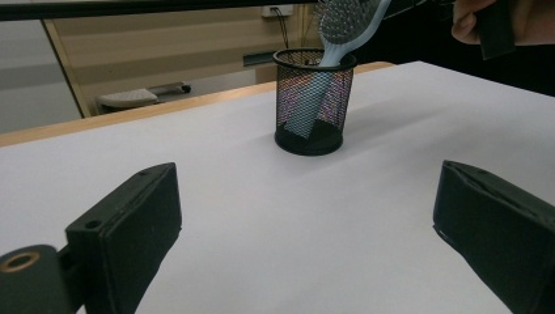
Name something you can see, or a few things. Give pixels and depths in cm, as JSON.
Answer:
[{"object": "hairbrush", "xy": [346, 26], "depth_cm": 29.7}]

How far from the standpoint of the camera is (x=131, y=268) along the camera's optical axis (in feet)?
0.21

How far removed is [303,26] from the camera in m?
1.56

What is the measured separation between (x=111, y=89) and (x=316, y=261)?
1382 mm

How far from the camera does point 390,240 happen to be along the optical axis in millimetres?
218

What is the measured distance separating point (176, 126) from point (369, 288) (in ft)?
1.00

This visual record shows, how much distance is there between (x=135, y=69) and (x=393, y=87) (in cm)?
119.0

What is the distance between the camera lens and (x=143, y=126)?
14.91 inches

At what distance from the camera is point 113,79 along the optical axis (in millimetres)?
1258

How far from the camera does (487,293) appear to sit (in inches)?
7.13

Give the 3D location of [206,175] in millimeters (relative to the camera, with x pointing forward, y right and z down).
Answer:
(288, -73, 19)

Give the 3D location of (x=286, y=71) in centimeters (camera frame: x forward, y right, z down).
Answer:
(28.1, 0.8, -8.5)

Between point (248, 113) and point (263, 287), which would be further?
point (248, 113)

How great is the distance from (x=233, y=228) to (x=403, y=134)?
0.824ft

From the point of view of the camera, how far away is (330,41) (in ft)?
1.01

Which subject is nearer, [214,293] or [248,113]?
[214,293]

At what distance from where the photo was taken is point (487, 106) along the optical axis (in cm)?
43.1

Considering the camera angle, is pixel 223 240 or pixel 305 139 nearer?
pixel 223 240
